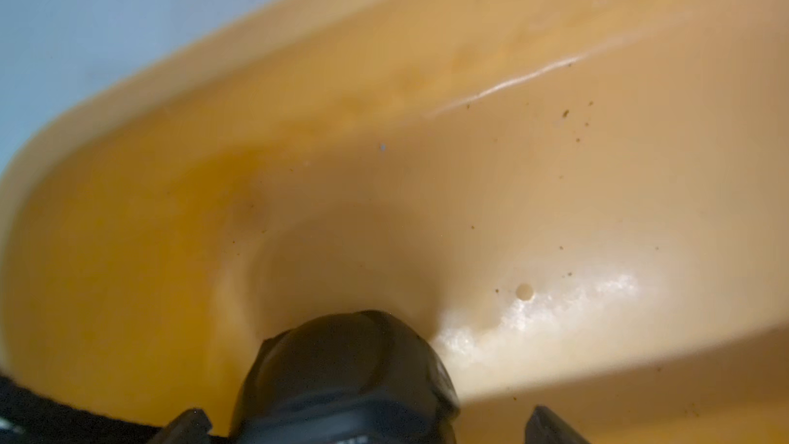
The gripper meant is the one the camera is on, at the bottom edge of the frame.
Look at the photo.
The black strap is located 7.2 cm from the end effector's fingertips.
